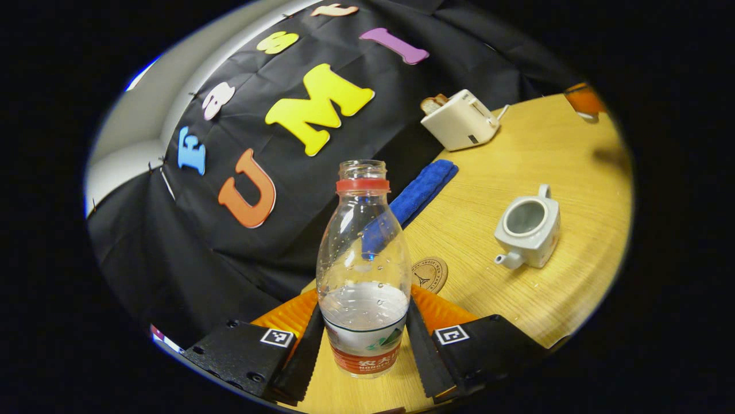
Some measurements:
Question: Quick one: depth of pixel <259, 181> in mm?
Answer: 606

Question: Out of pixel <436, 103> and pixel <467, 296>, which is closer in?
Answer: pixel <467, 296>

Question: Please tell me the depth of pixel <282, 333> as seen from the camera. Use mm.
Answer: 66

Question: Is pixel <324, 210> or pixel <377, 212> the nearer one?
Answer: pixel <377, 212>

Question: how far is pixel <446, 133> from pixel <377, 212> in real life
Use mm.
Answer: 486

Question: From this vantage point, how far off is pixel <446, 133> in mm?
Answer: 448

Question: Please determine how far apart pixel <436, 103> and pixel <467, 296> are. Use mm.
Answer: 521

